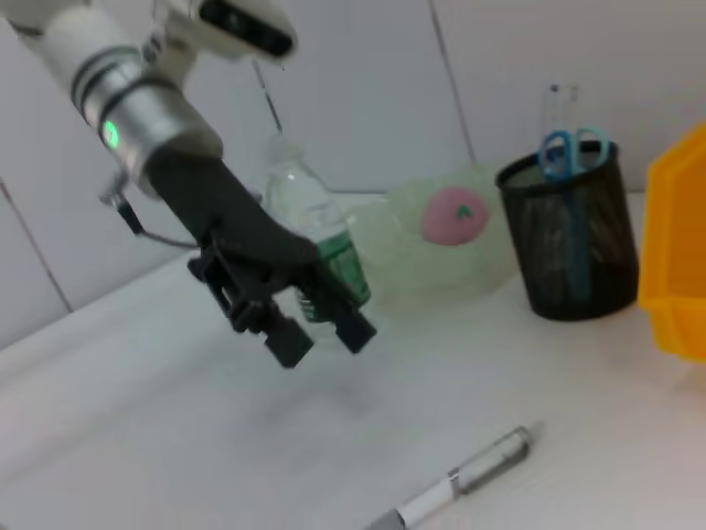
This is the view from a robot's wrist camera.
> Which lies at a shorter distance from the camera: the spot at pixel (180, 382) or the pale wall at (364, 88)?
spot at pixel (180, 382)
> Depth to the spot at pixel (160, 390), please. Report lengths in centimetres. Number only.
59.2
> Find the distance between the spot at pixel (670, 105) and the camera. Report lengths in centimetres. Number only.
57.3
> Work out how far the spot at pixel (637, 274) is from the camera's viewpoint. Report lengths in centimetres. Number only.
46.0
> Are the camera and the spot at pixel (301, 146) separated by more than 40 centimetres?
yes
